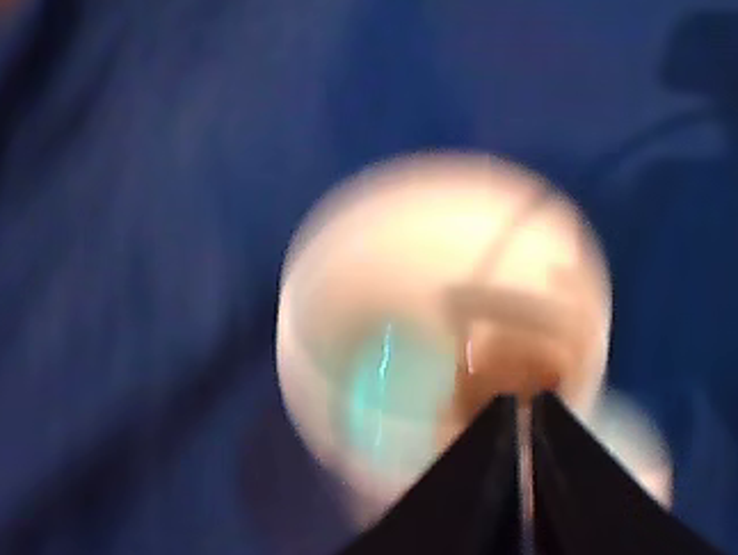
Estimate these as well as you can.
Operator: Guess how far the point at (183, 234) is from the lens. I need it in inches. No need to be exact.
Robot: 12
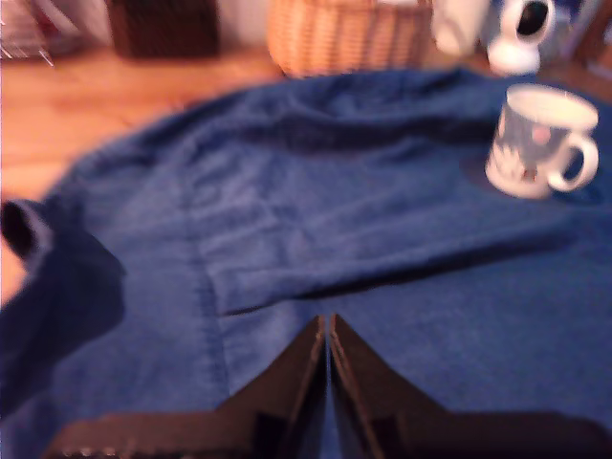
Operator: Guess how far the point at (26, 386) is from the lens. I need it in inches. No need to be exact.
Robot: 9
